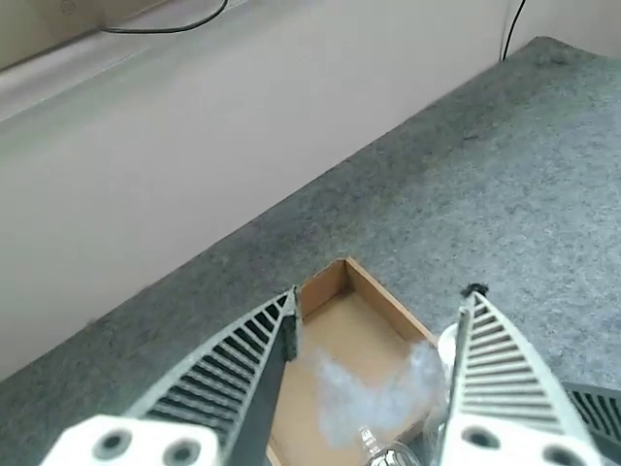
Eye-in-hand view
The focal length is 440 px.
Q1. What's the spatial distance between the point at (x=280, y=330) and the point at (x=75, y=283) (cm)?
A1. roughly 41.5 cm

Q2. How far is the point at (x=487, y=240) from where the picture was taken (cm)?
A2. roughly 44.2 cm

Q3. What's the camera depth reading for the point at (x=186, y=85) (cm)?
A3. roughly 41.4 cm

Q4. Let me know the depth of the point at (x=234, y=337). (Unit: cm)
A4. roughly 10.8 cm

Q5. How far away does the point at (x=438, y=224) sit from the point where this was shot (cm)?
A5. roughly 47.1 cm

Q6. the depth at the point at (x=280, y=330) (cm)?
A6. roughly 11.8 cm

Q7. Estimate how far from the lens the point at (x=382, y=278) is. (Unit: cm)
A7. roughly 44.3 cm

